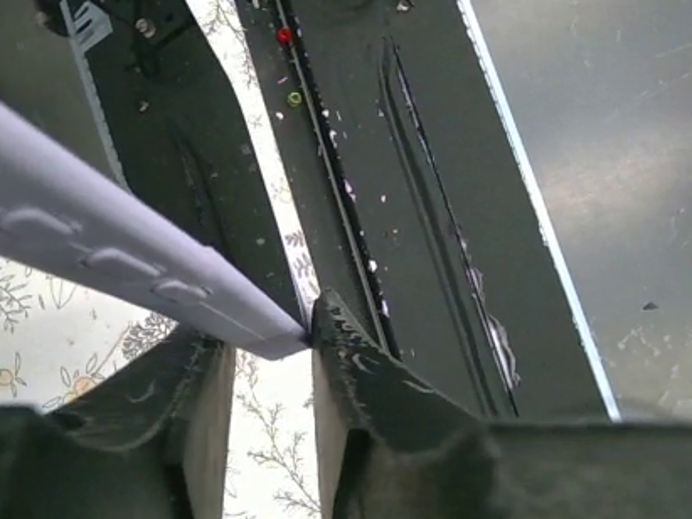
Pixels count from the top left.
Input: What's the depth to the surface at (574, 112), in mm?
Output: 466 millimeters
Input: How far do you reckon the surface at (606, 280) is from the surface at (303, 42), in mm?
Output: 250 millimeters
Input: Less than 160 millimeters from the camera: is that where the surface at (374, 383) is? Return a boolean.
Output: True
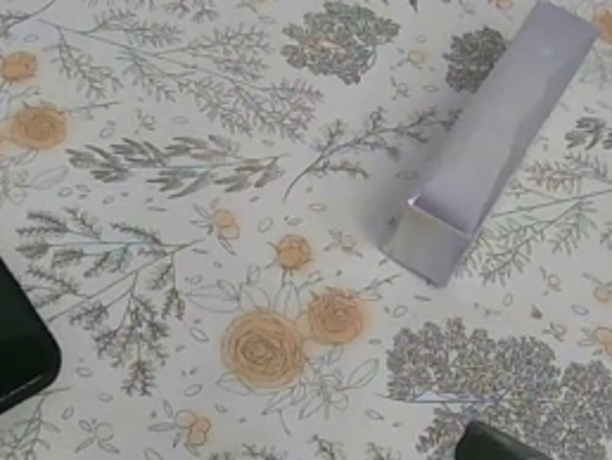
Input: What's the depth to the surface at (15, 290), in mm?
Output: 405 millimeters
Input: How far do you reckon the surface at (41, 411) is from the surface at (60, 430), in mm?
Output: 12 millimeters
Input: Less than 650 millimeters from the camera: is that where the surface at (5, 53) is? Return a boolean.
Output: True
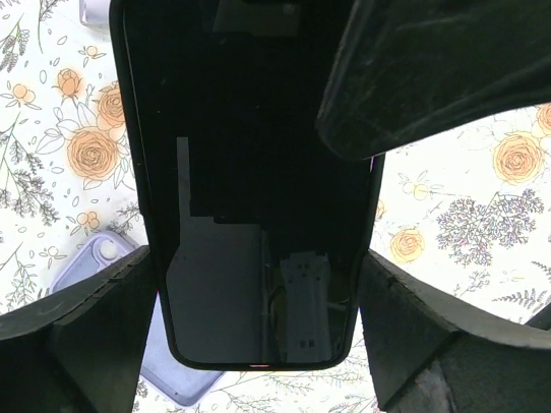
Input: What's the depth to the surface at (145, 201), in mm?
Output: 125 millimeters
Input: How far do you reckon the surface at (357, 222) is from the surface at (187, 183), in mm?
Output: 56 millimeters
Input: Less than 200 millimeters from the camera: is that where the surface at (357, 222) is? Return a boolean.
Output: True
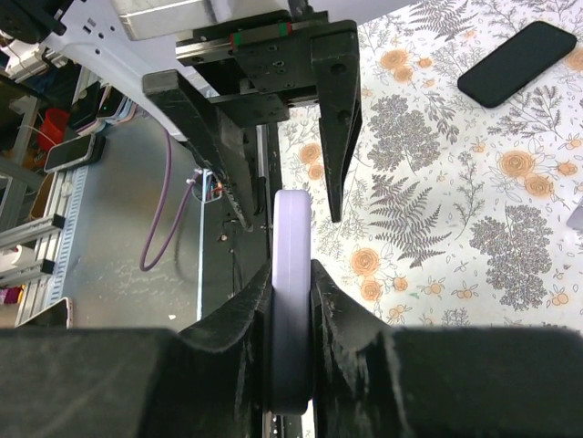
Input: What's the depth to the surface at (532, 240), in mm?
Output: 426 millimeters
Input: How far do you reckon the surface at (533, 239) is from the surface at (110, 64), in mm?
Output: 545 millimeters
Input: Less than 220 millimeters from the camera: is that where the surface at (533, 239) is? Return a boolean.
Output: False
